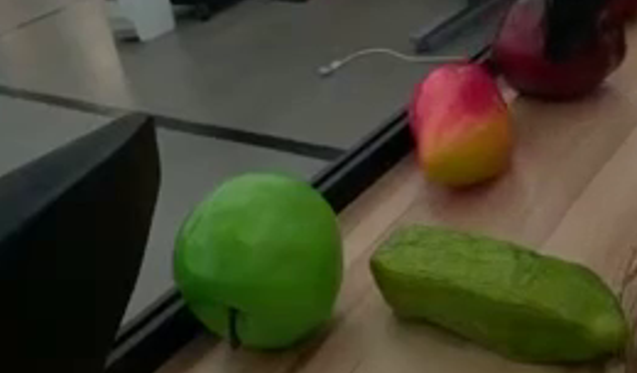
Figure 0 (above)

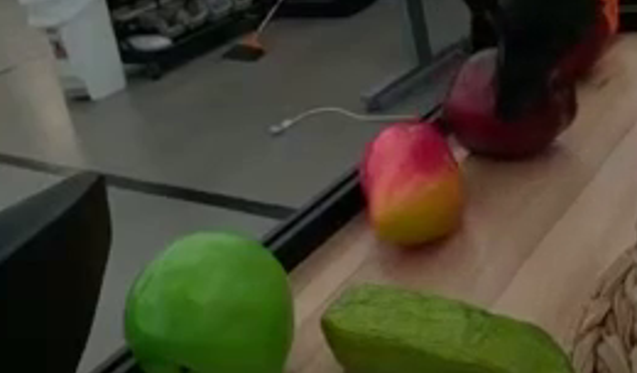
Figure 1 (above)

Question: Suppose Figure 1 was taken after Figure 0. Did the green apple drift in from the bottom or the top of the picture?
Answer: the top

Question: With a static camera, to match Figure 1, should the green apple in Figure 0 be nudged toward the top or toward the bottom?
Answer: toward the bottom

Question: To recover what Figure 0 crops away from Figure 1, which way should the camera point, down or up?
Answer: up

